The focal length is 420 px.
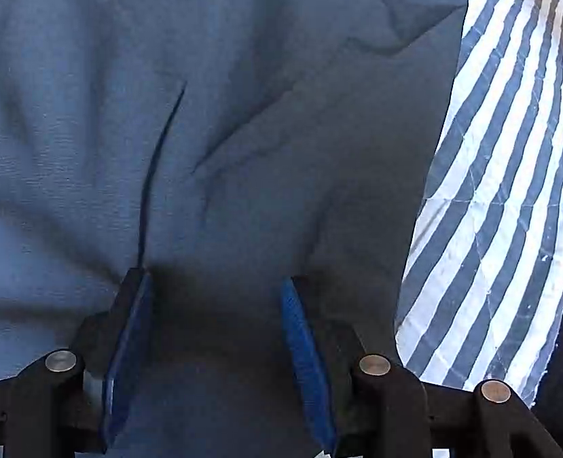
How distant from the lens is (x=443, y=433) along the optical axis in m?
0.077

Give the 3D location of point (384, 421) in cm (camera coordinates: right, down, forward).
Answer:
(2.0, 3.7, 7.2)

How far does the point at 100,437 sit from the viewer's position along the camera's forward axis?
0.068 m

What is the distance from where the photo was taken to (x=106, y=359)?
0.270ft

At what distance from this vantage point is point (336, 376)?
88 mm

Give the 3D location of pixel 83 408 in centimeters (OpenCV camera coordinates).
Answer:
(-3.8, 3.7, 7.1)

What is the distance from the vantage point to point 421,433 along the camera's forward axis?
68mm

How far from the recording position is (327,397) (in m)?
0.084

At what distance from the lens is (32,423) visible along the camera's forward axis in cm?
6.0

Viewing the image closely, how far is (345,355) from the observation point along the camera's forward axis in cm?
9.4

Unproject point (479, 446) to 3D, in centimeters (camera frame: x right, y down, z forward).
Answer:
(4.1, 4.5, 7.0)

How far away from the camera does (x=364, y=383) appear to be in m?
0.083
